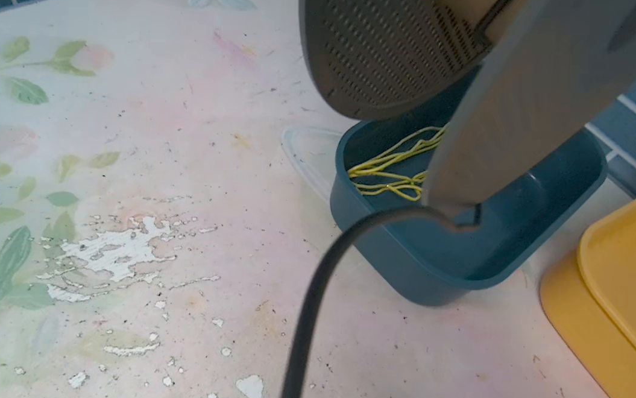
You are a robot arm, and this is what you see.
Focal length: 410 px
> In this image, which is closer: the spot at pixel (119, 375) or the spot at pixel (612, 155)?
spot at pixel (119, 375)
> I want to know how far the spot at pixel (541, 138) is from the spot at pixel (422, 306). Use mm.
233
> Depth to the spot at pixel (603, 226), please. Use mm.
373
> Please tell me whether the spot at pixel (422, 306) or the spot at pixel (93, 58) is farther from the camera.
spot at pixel (93, 58)
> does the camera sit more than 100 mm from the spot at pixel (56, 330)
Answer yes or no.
yes
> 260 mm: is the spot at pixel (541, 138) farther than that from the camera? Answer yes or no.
no
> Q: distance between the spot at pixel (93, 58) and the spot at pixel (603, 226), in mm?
508
